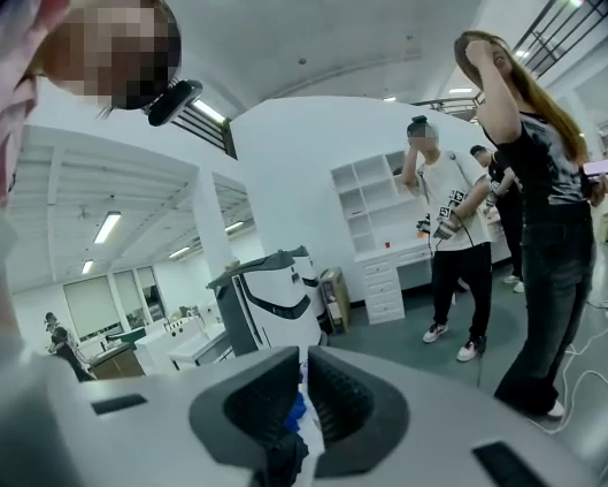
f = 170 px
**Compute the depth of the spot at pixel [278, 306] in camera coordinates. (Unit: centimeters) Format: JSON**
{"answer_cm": 115.7}

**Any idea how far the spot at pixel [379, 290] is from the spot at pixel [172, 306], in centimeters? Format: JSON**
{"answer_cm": 601.0}

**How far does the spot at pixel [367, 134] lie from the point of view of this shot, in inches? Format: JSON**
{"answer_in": 87.4}

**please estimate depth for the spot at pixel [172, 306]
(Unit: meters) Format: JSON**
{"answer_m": 4.582}

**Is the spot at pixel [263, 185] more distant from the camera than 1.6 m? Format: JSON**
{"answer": true}

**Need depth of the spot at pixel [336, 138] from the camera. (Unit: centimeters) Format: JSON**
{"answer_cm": 234.1}

